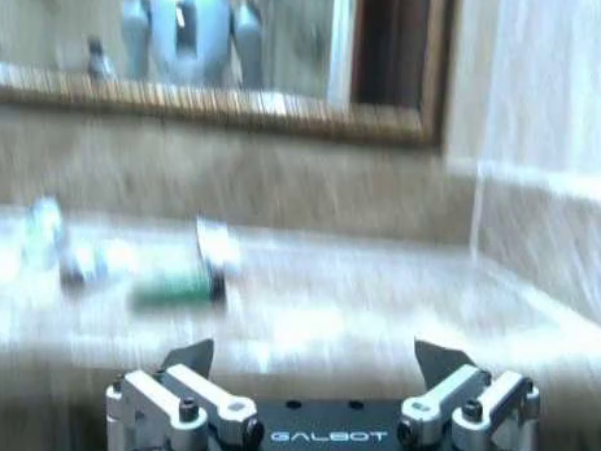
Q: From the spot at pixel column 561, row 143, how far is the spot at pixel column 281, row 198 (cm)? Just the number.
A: 42.5
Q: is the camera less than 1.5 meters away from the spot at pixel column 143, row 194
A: yes
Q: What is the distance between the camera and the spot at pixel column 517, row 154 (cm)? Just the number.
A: 69.3
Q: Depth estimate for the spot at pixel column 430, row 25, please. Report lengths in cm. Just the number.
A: 71.3
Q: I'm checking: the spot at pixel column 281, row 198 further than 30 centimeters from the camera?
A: yes
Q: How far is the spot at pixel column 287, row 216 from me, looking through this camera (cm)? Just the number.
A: 73.9
